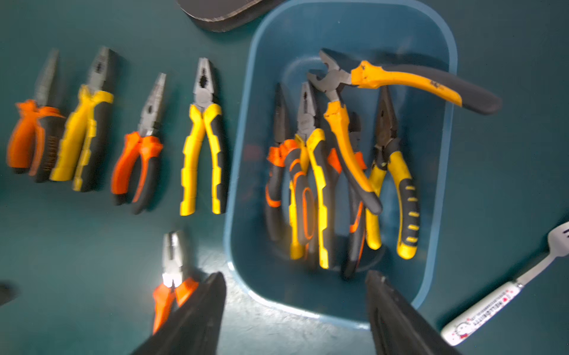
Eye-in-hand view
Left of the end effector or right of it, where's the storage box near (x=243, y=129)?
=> left
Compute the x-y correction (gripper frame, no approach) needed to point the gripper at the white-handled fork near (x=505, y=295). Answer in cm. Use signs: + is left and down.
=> (-20.0, 9.4)
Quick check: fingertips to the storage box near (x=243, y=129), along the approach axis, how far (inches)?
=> 4.2
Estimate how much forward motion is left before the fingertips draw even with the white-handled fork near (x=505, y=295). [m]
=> 0.061
